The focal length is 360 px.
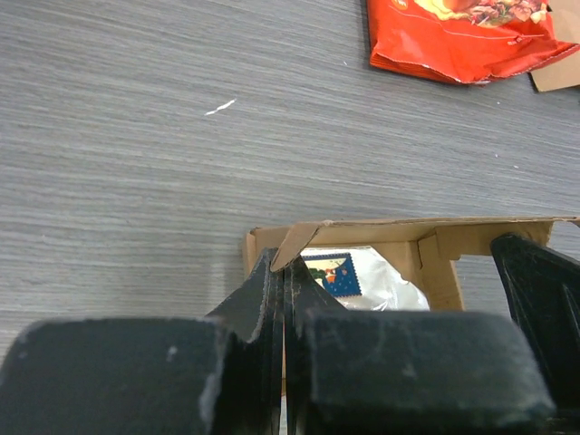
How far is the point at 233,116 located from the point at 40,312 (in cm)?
16.2

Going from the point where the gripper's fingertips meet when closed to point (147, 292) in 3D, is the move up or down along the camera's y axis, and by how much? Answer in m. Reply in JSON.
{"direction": "down", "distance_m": 0.022}

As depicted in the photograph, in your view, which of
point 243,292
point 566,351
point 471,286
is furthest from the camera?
point 471,286

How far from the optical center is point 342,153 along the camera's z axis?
261 millimetres

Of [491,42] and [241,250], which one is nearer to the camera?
[241,250]

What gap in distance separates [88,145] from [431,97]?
10.49 inches

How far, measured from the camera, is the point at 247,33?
0.880 ft

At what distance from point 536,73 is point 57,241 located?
0.428m

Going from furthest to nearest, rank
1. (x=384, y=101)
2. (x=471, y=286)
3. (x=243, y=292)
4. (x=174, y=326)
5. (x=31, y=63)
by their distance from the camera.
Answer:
(x=384, y=101) > (x=471, y=286) > (x=31, y=63) > (x=243, y=292) > (x=174, y=326)

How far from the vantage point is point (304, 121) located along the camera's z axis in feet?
0.852

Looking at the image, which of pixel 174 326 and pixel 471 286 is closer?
pixel 174 326

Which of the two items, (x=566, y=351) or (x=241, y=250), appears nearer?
(x=566, y=351)

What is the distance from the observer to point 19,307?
0.179 meters

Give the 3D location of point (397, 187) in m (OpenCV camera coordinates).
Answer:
(0.080, -0.024, 0.267)

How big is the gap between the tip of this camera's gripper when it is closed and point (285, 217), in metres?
0.087

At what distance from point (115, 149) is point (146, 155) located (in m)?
0.018

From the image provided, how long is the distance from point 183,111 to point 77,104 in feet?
0.206

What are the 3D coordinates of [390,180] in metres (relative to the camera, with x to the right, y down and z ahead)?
(0.074, -0.029, 0.267)

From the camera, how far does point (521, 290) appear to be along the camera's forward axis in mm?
167

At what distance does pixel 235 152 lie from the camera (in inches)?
9.35

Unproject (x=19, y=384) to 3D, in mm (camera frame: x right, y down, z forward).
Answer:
(-23, 14, 30)

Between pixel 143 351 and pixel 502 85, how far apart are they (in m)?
0.396

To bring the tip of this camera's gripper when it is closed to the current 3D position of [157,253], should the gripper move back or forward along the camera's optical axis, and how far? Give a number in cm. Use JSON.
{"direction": "forward", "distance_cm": 5.6}

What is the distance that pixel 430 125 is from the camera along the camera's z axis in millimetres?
294

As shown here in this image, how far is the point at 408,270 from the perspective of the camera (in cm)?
24.3

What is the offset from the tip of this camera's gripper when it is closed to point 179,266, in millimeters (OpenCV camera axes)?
(-61, 9, 58)

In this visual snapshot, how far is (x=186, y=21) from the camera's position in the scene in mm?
256
